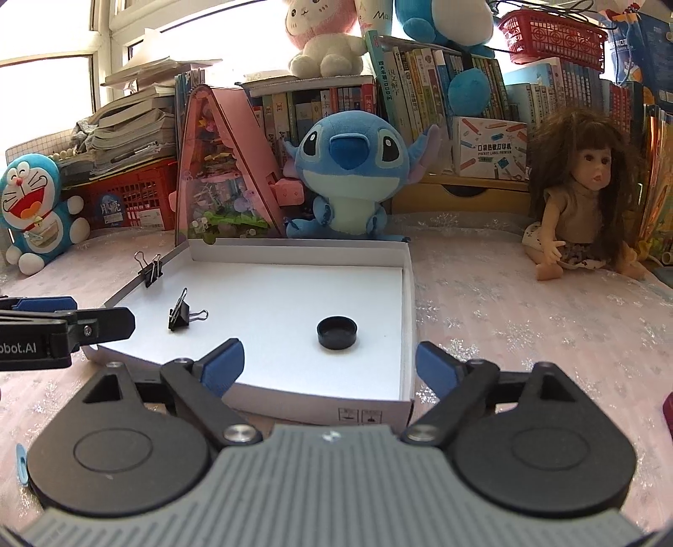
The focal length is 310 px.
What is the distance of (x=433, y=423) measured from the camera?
6.0cm

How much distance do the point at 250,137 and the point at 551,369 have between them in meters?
0.435

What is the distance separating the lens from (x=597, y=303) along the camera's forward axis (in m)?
0.270

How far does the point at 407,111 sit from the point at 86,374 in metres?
0.575

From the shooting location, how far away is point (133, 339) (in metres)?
0.266

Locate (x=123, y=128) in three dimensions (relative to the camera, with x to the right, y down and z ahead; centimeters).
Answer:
(-39.2, -26.0, 45.1)

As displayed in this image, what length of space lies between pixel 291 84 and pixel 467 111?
286mm

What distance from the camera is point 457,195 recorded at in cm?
45.6

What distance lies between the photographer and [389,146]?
0.360 m

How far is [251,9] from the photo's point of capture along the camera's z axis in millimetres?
530

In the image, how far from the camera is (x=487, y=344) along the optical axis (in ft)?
0.810

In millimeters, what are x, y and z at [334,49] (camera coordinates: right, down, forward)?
(3, -379, 452)

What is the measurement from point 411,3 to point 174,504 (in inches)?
23.81

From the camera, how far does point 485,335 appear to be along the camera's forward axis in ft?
0.845

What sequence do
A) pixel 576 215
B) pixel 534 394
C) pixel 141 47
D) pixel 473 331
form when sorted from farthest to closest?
pixel 141 47
pixel 576 215
pixel 473 331
pixel 534 394

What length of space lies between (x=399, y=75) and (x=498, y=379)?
518 mm

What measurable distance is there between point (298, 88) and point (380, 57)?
0.143 metres

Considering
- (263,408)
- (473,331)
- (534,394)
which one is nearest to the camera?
(534,394)

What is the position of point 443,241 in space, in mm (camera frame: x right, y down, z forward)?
(159, -38, 431)

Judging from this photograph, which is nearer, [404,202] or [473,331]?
[473,331]

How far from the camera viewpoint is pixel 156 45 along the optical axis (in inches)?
17.40

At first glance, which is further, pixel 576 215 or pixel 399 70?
pixel 399 70

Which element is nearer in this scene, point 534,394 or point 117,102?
point 534,394
